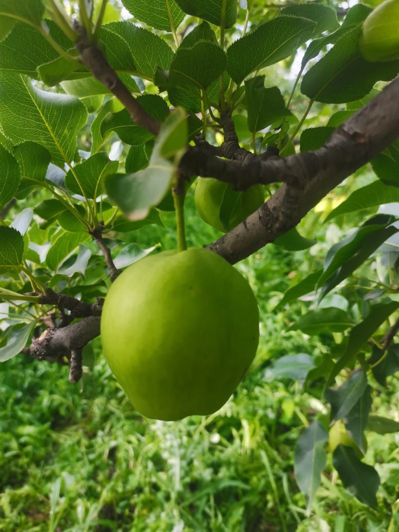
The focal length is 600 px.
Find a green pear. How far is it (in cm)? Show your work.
Pixel: (179, 332)
Endpoints: (165, 419), (193, 248)
Size in the image = sqrt((193 - 165)^2 + (419 - 248)^2) = 173 px
True size: about 8.2 cm
Distance = focal length * true size / size in the image = 600 * 8.2 / 173 = 28.4 cm
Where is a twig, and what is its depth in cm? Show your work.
Pixel: (112, 81)
Endpoints: (75, 21), (156, 135)
Size in the image = sqrt((156 - 75)^2 + (135 - 21)^2) = 140 px
True size: about 6.3 cm
Distance = focal length * true size / size in the image = 600 * 6.3 / 140 = 27.0 cm
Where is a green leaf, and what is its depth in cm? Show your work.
Pixel: (154, 173)
Endpoints: (124, 212), (185, 112)
Size in the image = sqrt((185 - 124)^2 + (212 - 112)^2) = 117 px
True size: about 4.4 cm
Distance = focal length * true size / size in the image = 600 * 4.4 / 117 = 22.6 cm
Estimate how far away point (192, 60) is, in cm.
30.7
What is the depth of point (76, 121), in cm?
40.2
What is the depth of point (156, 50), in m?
0.356
